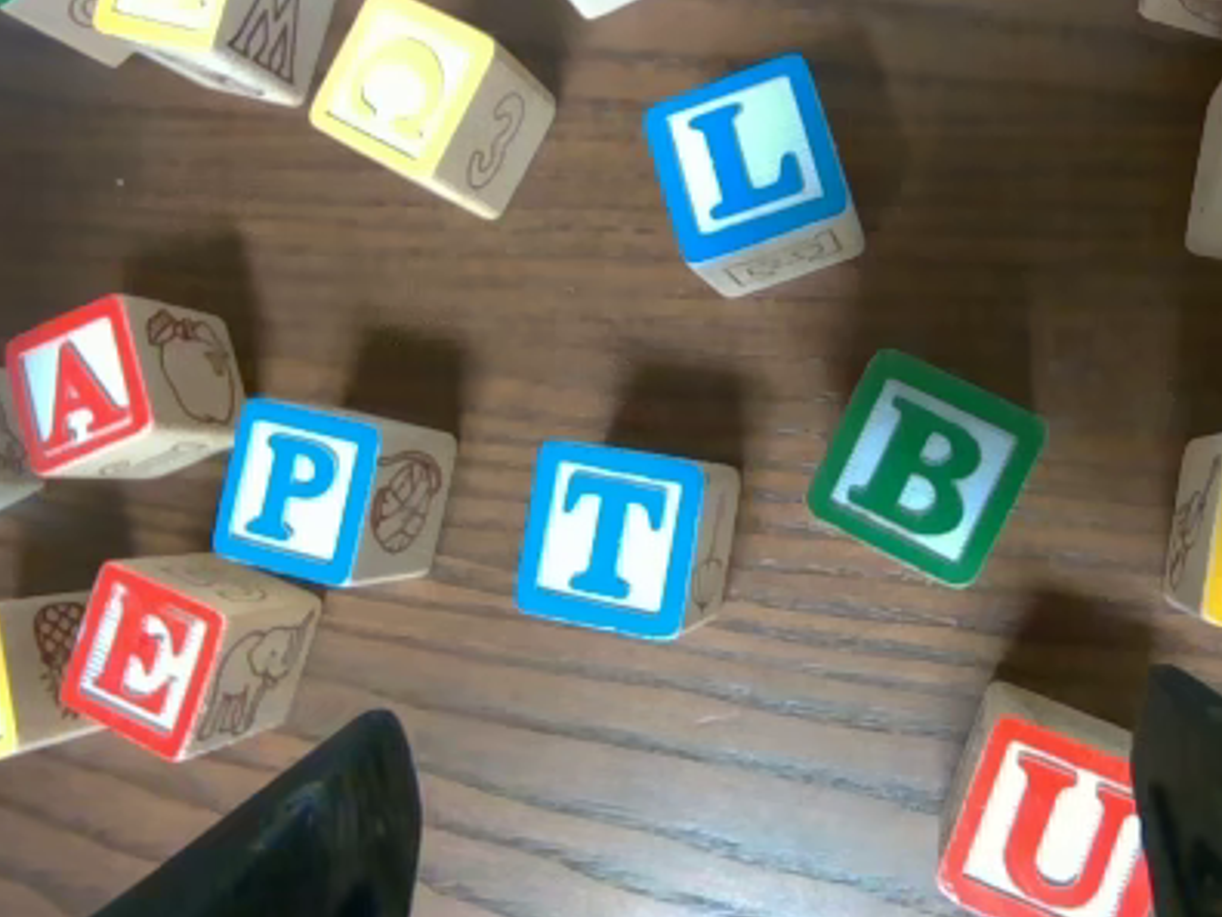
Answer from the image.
[request] If a pointer landed on the blue block located at x=606, y=566 when it was meant for the yellow block located at x=405, y=75, which direction would correct it, left or right?
[reply] left
[request] Compared with the blue block located at x=606, y=566, does the yellow block located at x=405, y=75 have more room between it and the photo's bottom edge?
[reply] yes
[request] Supposing the image were spun a quarter turn twice, would the yellow block located at x=405, y=75 lie to the left or right of the blue block located at x=606, y=566?
[reply] right
